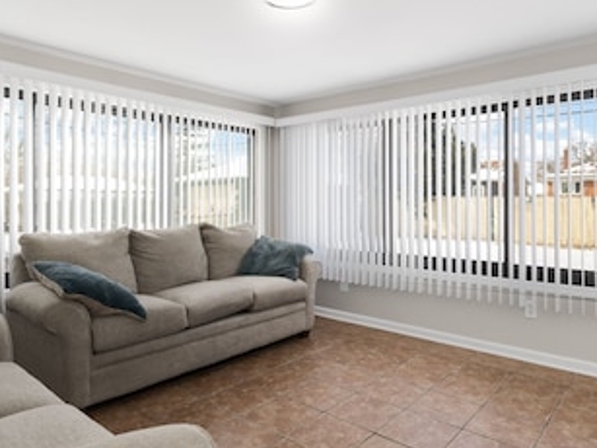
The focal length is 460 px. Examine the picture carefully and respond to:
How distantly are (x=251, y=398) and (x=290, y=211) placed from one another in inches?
95.8

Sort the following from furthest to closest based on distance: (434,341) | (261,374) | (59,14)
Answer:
(434,341) > (261,374) > (59,14)

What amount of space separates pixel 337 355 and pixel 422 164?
174 cm

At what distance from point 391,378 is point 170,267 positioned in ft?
6.17

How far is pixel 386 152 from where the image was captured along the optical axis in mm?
4173

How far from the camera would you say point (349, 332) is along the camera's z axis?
432cm

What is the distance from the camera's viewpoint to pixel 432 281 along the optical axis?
3947 millimetres

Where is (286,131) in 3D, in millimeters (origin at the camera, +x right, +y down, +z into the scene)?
(-125, -1053, 5009)

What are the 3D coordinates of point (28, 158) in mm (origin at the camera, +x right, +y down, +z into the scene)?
(-1966, -493, 3328)

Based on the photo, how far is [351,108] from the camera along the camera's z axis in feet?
14.4

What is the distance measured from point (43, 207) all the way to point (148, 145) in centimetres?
101

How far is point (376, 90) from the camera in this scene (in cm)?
431

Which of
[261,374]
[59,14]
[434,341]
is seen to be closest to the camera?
[59,14]

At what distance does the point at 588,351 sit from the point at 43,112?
4283 mm

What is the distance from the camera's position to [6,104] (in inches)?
126

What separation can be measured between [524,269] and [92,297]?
2.95m

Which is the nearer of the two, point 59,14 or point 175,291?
point 59,14

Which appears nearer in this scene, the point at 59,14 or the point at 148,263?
the point at 59,14

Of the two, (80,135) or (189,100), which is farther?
(189,100)

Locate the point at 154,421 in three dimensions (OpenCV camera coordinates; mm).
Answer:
(-792, 1071, 2649)

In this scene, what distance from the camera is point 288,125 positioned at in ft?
16.2

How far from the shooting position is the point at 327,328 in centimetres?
447

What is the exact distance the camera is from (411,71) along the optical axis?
386 centimetres
